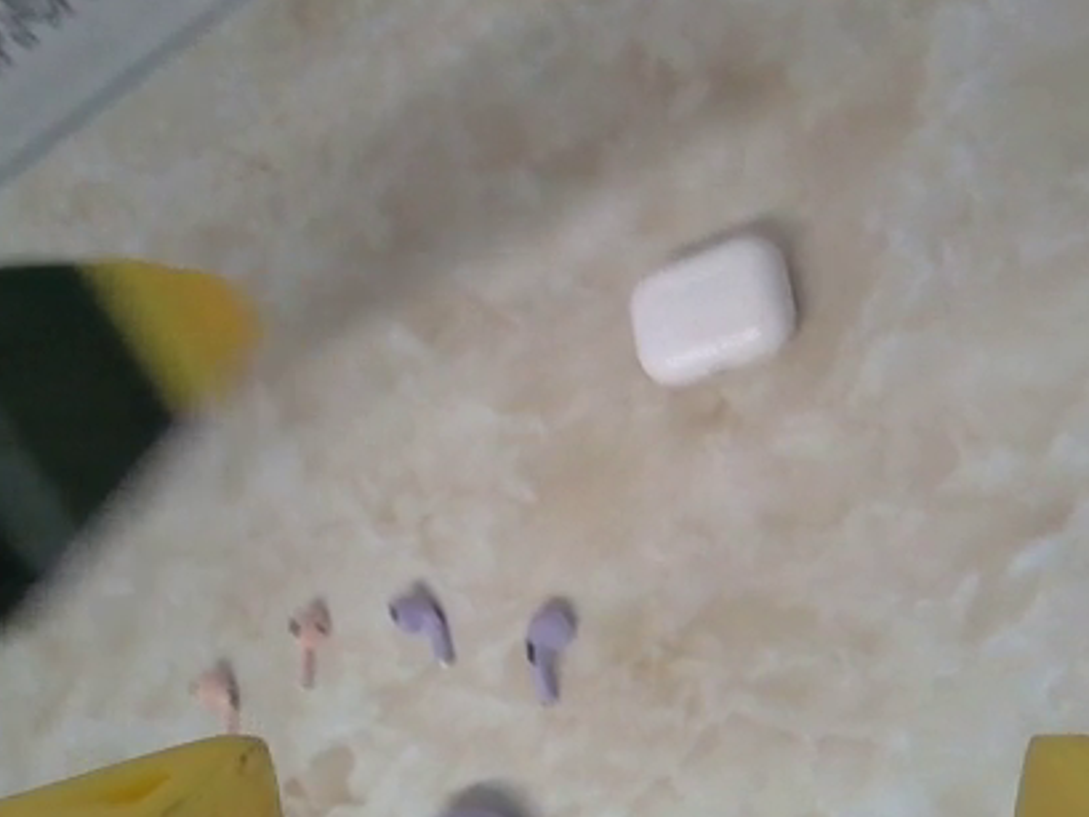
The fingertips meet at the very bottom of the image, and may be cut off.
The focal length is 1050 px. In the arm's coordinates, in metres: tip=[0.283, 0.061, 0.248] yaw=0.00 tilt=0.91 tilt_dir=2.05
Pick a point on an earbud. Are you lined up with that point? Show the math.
Earbud: pixel (549, 634)
Spot straight below the gripper: (1082, 752)
Gap right in the image ≈ -0.172 m
Gap up in the image ≈ 0.041 m
Image right, in the arm's axes = (cos(yaw), sin(yaw)) = (cos(0.00), sin(0.00)) = (1.000, 0.000)
Image up, in the arm's axes = (-sin(yaw), cos(yaw)) = (0.000, 1.000)
Move = gap right × image right + gap up × image up = -0.172 × (1.000, 0.000) + 0.041 × (0.000, 1.000) = (-0.172, 0.041) m
New position = tip + move = (0.283, 0.061) + (-0.172, 0.041) = (0.111, 0.102) m
Length of the move = √((-0.172)² + 0.041²) = 0.177 m
Lined up (within 0.02 m)? 0.177 ≥ 0.02, so no
